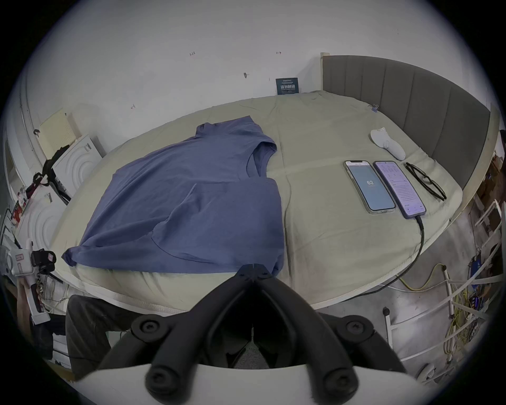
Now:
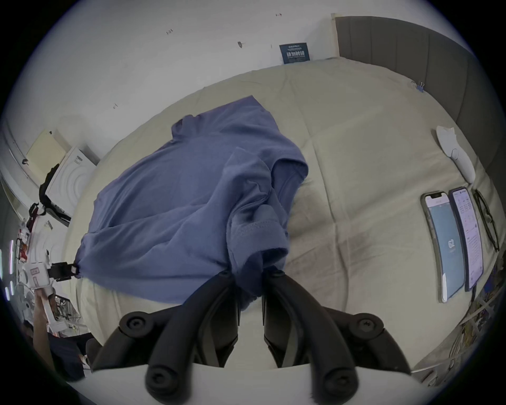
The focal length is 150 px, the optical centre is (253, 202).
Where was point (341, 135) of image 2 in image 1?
[298, 137]
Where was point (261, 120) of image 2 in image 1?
[252, 128]
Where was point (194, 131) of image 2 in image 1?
[208, 130]
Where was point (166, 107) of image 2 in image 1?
[176, 116]
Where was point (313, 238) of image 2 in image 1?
[273, 175]
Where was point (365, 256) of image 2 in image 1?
[302, 182]
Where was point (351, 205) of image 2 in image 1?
[295, 163]
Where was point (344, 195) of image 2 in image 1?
[292, 160]
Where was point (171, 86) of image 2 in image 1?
[185, 99]
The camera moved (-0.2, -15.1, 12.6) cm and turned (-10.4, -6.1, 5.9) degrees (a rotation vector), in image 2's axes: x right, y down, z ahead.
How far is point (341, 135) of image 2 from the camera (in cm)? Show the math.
Same point in image 1: (298, 137)
Lens distortion: too large to triangulate
Depth ~ 19.8 cm
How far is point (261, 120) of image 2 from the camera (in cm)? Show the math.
Same point in image 1: (252, 128)
Lens distortion: too large to triangulate
Depth ~ 25.0 cm
